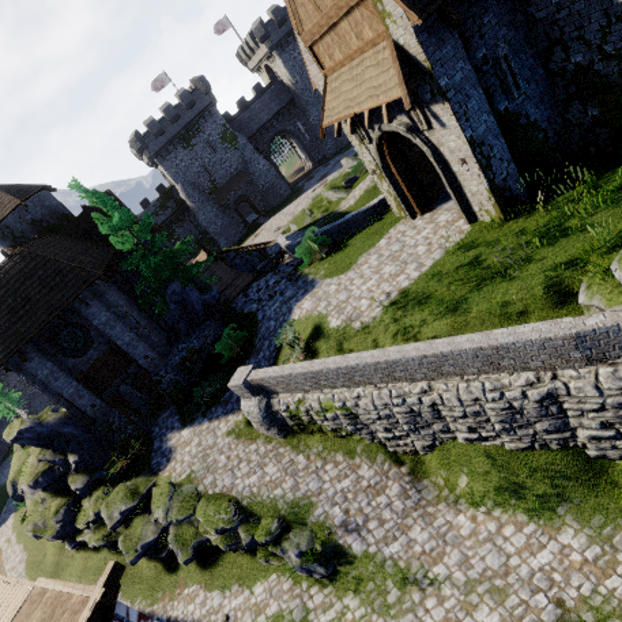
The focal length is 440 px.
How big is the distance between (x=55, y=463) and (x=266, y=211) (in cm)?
4545

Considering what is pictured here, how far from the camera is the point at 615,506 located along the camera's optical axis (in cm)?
1006

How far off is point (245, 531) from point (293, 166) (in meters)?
75.6

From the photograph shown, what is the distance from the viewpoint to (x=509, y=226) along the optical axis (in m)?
13.4

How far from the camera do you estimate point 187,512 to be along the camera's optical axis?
55.5 ft

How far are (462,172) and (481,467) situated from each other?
8.66 m

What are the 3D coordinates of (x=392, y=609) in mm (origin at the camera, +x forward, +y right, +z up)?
(11135, 2218, -8125)

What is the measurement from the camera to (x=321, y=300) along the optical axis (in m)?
17.9

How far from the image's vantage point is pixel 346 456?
604 inches

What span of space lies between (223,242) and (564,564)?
179ft

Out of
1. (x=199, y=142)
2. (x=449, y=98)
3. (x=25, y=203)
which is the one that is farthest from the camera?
(x=199, y=142)

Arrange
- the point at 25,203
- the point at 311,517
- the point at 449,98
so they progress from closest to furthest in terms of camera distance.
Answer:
1. the point at 449,98
2. the point at 311,517
3. the point at 25,203

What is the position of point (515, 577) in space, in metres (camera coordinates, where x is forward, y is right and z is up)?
(10.18, 4.98, -6.53)

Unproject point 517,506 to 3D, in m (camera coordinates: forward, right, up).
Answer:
(11.21, 5.45, -5.20)

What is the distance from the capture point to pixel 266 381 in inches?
640

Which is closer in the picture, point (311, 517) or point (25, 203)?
point (311, 517)

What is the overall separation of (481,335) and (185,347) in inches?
650

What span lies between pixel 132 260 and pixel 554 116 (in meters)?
19.3

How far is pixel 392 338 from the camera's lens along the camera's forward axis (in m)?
13.6

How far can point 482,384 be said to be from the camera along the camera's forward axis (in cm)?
1103

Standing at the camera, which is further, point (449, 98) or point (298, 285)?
point (298, 285)

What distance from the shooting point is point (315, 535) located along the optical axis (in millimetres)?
13828

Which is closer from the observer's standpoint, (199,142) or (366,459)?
(366,459)
